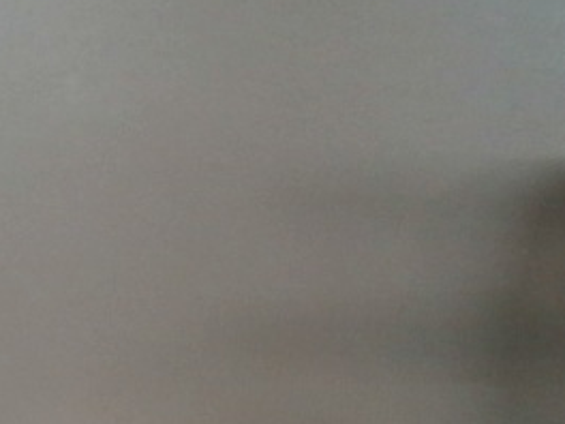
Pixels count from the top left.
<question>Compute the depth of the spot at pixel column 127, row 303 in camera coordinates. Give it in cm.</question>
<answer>Around 59.8 centimeters.</answer>
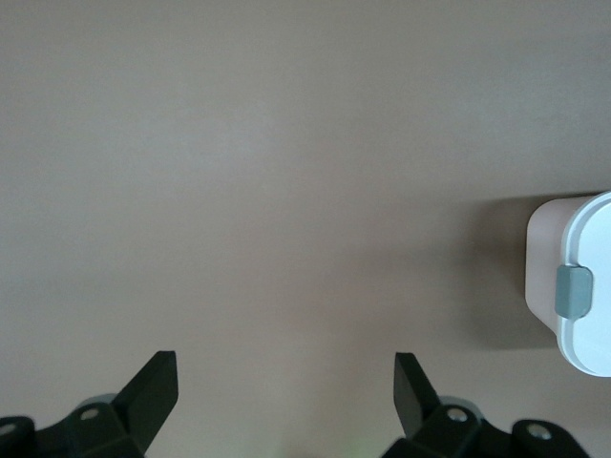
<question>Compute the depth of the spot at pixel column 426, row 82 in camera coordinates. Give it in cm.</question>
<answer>Around 55.3 centimeters.</answer>
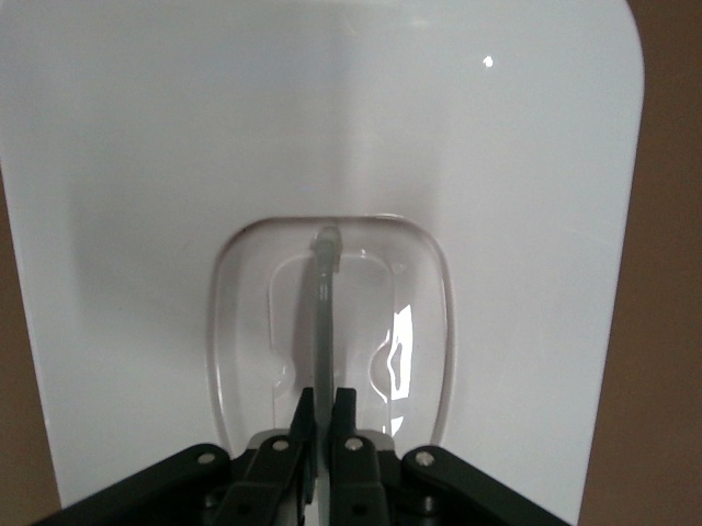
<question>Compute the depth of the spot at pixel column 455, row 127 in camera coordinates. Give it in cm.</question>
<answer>Around 16.3 centimeters.</answer>
